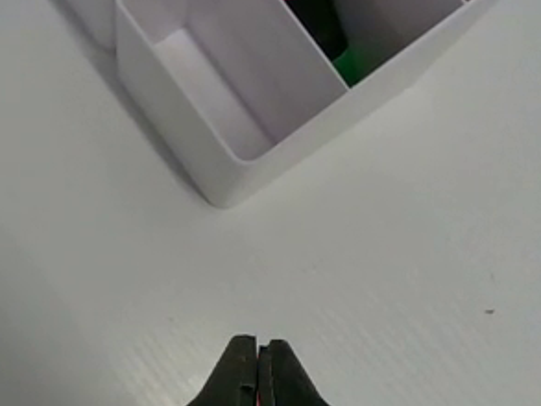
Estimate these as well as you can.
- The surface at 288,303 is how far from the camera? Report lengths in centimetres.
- 35.0 cm
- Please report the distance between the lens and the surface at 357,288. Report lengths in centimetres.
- 36.0 cm
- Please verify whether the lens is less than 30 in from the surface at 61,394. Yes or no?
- Yes
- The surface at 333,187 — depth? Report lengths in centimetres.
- 37.2 cm
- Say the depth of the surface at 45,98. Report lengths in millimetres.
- 352 mm
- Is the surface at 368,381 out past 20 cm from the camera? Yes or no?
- Yes
